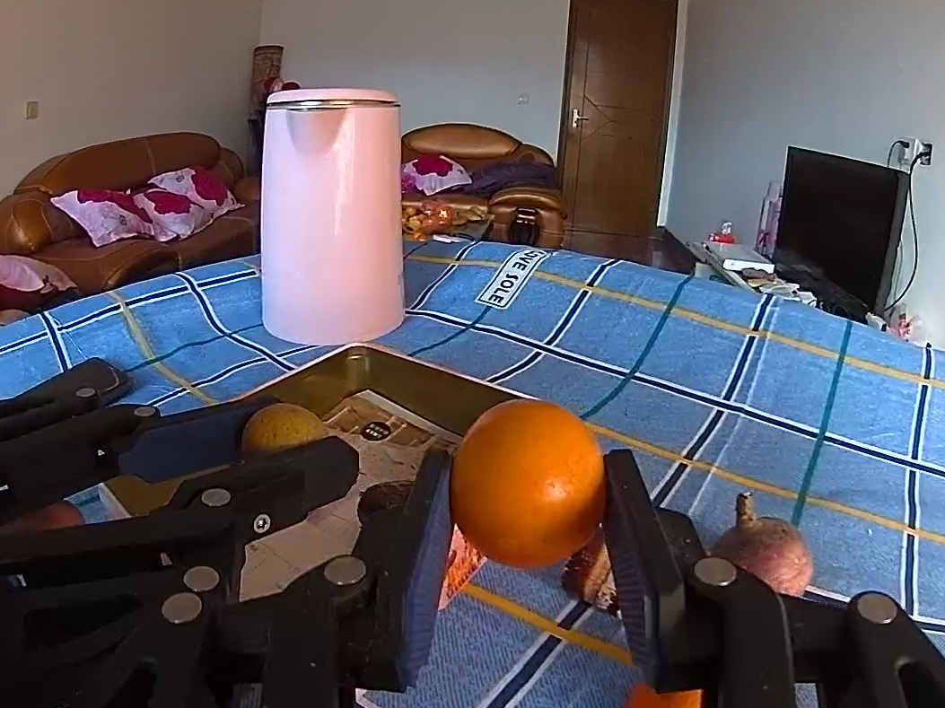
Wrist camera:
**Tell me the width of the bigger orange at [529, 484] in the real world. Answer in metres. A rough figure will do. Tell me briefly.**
I'd put it at 0.03 metres.

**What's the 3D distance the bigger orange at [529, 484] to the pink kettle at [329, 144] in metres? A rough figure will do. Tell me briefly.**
Estimated: 0.38 metres.

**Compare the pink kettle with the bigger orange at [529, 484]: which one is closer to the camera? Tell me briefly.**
The bigger orange, by the look of it.

